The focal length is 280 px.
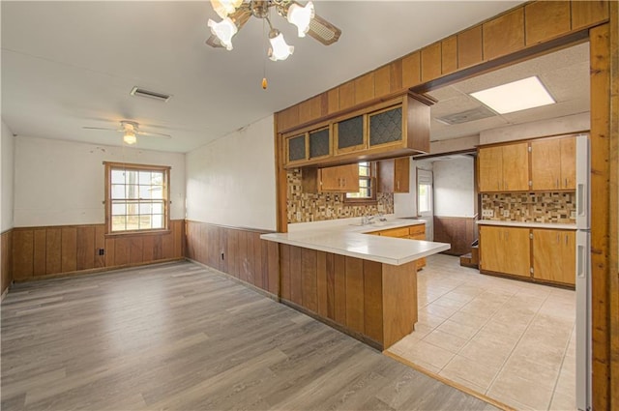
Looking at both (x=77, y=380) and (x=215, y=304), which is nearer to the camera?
(x=77, y=380)

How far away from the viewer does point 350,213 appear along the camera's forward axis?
187 inches

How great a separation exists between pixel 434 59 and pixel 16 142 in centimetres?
646

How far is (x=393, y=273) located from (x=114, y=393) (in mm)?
2333

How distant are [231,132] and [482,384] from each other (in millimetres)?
4444

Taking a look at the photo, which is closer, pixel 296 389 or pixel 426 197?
pixel 296 389

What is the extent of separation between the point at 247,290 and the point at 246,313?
2.90 feet

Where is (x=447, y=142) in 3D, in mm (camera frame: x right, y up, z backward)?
(2718, 1240, -5434)

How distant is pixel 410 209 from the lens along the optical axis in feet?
20.7

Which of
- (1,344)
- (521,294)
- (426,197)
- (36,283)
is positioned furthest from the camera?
(426,197)

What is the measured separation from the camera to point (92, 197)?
5379 millimetres

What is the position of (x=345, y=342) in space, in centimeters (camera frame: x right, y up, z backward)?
(34, -129, -258)

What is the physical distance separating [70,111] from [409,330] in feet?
15.6

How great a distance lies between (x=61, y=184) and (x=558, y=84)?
24.6ft

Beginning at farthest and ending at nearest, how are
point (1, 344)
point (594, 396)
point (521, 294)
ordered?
point (521, 294)
point (1, 344)
point (594, 396)

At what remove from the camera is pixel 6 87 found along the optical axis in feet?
8.98

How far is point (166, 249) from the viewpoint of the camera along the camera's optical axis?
6191 mm

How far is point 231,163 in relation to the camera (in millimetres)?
4688

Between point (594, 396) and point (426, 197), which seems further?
point (426, 197)

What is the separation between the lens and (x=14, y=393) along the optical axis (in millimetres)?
1936

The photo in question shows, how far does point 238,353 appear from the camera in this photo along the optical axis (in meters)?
2.41

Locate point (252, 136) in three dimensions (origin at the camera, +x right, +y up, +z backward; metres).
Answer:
(-0.85, 1.03, -4.14)

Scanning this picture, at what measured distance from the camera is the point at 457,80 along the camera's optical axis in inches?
81.0
